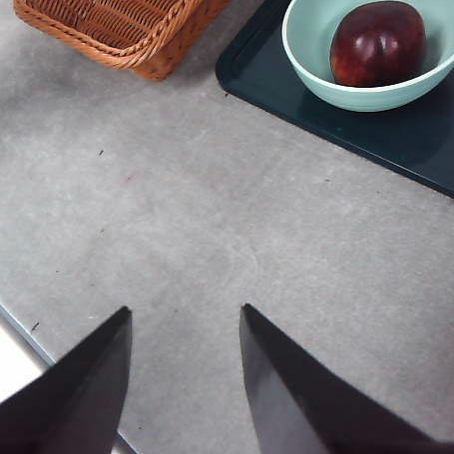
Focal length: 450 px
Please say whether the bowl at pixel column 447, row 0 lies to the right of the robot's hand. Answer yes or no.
Yes.

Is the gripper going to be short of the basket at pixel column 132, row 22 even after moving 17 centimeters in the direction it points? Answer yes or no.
Yes.

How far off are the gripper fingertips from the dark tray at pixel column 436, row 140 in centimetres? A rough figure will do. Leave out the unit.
26

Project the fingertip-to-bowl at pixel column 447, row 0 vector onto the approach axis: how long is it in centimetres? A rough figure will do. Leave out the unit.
23

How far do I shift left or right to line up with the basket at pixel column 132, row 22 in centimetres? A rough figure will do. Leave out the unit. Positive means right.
-5

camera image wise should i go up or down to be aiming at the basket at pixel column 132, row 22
up

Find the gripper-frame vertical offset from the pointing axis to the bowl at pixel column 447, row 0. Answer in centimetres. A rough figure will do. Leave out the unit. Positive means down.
-10

